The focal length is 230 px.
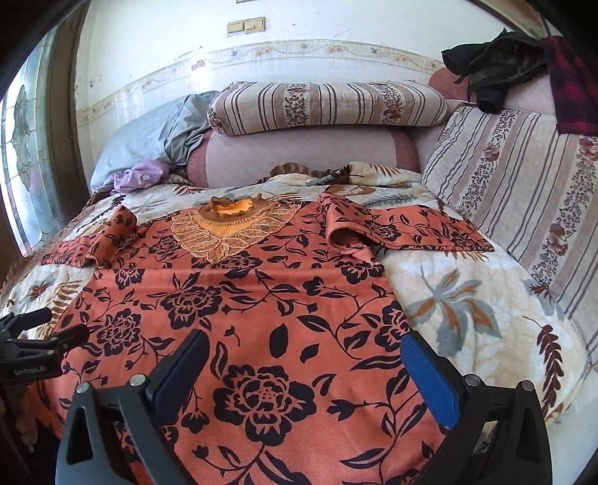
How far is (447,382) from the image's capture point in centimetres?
6.2

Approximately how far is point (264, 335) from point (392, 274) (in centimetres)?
18.5

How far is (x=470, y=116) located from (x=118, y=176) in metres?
1.170

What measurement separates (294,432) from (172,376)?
0.111m

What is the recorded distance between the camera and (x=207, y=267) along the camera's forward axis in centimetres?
30.3

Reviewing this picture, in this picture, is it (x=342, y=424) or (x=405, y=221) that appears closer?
(x=342, y=424)

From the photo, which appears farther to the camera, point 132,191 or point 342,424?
point 132,191

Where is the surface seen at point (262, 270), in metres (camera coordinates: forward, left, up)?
(0.260, 0.046, -0.009)

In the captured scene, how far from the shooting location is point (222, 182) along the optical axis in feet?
2.198

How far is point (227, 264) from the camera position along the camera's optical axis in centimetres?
30.7

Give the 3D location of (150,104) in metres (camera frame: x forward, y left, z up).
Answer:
(0.705, 0.720, 0.749)

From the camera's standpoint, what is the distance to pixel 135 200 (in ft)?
1.916

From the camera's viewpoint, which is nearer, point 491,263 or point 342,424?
point 342,424

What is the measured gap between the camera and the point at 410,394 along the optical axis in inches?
5.90

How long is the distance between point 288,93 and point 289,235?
1.400 feet

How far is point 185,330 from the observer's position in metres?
0.200

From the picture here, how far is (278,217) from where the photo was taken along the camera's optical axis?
427mm
